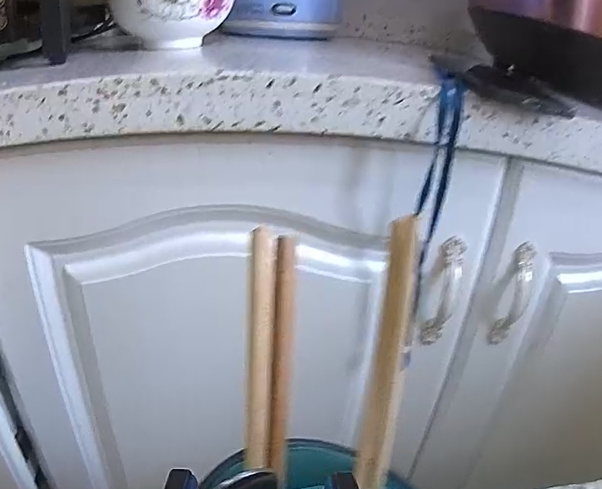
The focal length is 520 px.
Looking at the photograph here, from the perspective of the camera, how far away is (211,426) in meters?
0.491

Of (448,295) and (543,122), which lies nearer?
(543,122)

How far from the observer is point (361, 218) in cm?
40.2

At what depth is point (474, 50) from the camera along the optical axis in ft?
2.581

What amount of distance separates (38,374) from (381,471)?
0.374 meters

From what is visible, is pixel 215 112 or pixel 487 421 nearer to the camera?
pixel 215 112

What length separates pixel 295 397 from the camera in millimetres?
483

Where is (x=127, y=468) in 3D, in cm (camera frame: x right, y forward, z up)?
(-19.4, 51.2, -24.5)

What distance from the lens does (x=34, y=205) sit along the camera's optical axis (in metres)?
0.359

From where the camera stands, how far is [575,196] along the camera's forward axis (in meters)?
0.407

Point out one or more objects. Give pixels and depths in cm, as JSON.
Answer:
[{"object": "speckled counter", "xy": [266, 88], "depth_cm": 32.7}]

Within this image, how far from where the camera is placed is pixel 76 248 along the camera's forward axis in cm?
38.4

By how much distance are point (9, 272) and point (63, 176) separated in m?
0.103

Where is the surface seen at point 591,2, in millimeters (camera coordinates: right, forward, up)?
(292, 425, 264)

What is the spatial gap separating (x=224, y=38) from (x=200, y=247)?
0.325 meters

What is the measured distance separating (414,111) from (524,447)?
18.11 inches

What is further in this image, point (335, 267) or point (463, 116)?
point (335, 267)

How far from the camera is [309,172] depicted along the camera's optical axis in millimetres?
377
